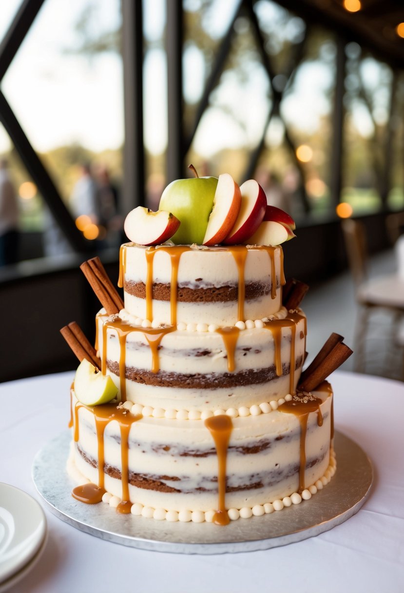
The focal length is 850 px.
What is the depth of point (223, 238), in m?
0.878
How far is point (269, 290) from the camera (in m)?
0.902
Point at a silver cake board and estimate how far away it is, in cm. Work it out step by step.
Position in the image: (208, 533)
Opposite edges: (51, 509), (362, 504)
Span in pixels = √((362 − 51)² + (509 − 504)²) = 311 px
True span ≈ 30.0 cm
Distance from the camera = focal length × true span ÷ span in pixels = 850 × 30.0 ÷ 311 = 82.0 cm
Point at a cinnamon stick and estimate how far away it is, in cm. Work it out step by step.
Position in the image: (102, 285)
Opposite edges: (87, 260), (118, 312)
Span in pixels = √((118 − 87)² + (312 − 260)²) = 61 px
True span ≈ 6.8 cm
Distance from the camera = focal length × true span ÷ span in pixels = 850 × 6.8 ÷ 61 = 94.8 cm
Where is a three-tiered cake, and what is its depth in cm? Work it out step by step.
Position in the image: (203, 389)
Opposite edges: (201, 247), (203, 520)
Span in pixels = √((203 − 201)² + (520 − 247)²) = 273 px
True span ≈ 27.6 cm
Distance from the camera = focal length × true span ÷ span in pixels = 850 × 27.6 ÷ 273 = 85.9 cm
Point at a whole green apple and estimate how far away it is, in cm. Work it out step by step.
Position in the image: (189, 207)
Opposite edges: (186, 244), (192, 178)
Span in pixels = √((192 − 186)² + (244 − 178)²) = 66 px
True span ≈ 6.9 cm
Distance from the camera = focal length × true span ÷ span in pixels = 850 × 6.9 ÷ 66 = 88.9 cm
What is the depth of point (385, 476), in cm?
91.8
